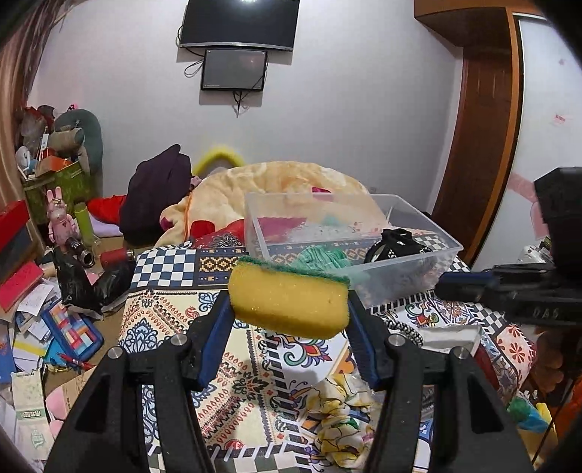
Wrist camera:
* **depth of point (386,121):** 162.0 centimeters
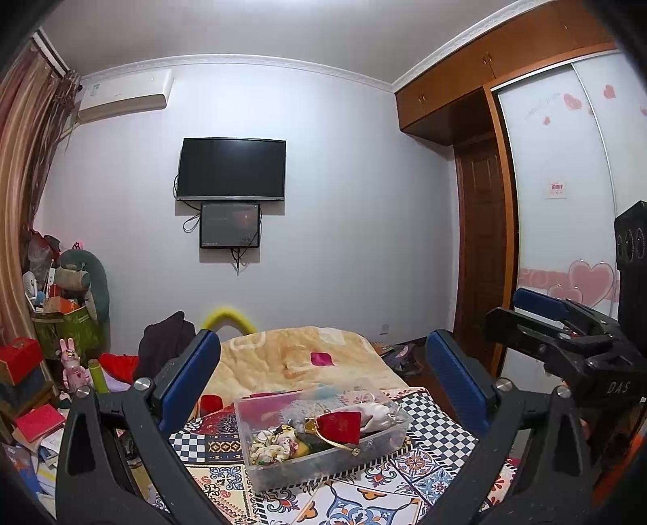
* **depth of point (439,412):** 40.5 centimeters
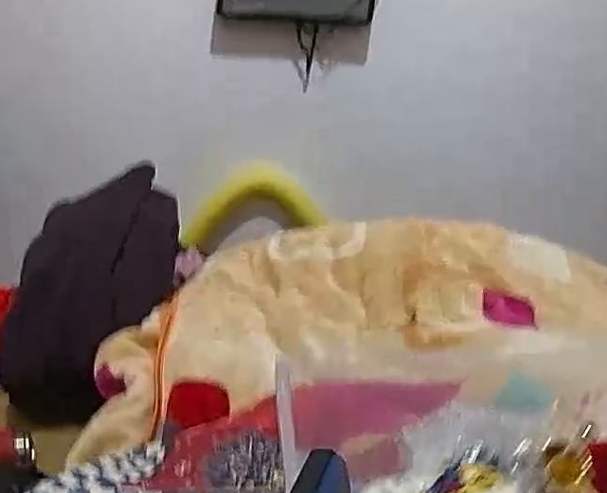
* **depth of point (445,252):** 84.4 centimeters
